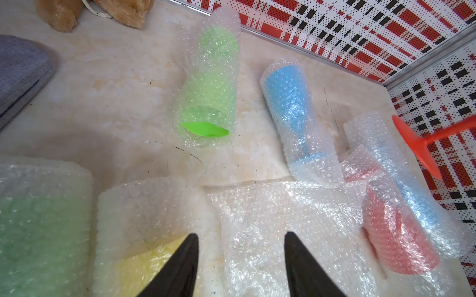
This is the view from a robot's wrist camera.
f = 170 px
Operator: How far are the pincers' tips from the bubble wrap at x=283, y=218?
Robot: The Euclidean distance from the gripper fingertips to the bubble wrap at x=283, y=218 is 21.9cm.
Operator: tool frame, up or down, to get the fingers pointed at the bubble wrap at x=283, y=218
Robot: In the end effector's frame, the vertical direction toward the bubble wrap at x=283, y=218 is down.
